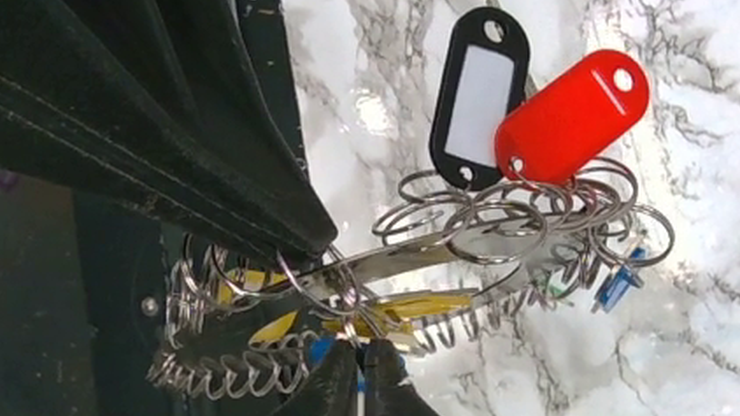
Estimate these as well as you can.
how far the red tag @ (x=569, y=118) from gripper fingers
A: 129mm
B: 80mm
B
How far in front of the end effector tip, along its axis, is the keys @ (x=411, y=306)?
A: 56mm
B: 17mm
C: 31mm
B
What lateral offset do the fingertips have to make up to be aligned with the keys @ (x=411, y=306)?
Right: 11mm
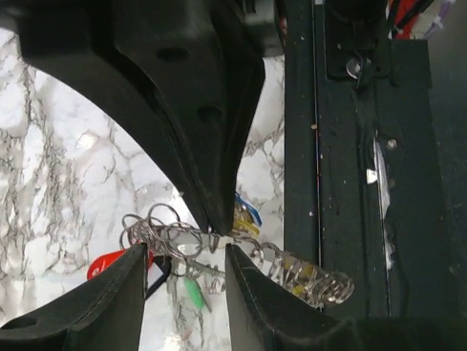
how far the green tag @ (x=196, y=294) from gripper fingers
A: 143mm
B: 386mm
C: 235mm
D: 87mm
C
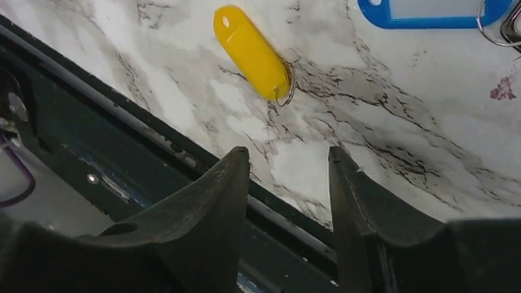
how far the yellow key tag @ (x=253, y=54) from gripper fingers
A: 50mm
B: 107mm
A
